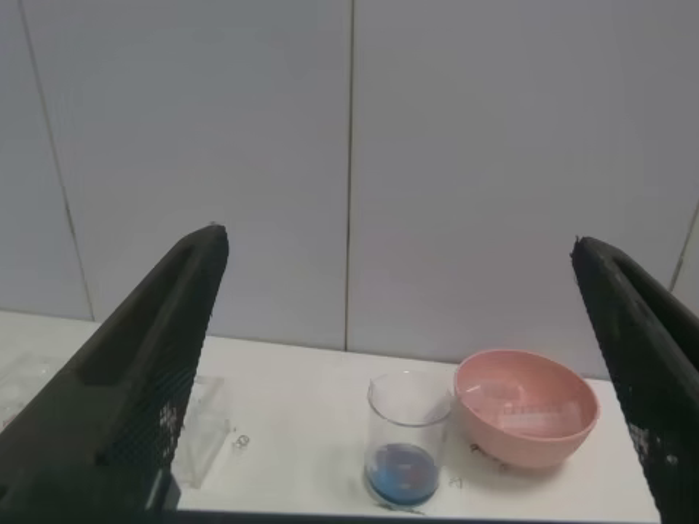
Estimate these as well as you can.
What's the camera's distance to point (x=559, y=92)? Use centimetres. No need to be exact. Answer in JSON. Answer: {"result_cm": 50}
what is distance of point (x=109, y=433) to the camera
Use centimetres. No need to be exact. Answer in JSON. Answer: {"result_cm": 7}
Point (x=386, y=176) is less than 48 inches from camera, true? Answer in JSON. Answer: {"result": true}
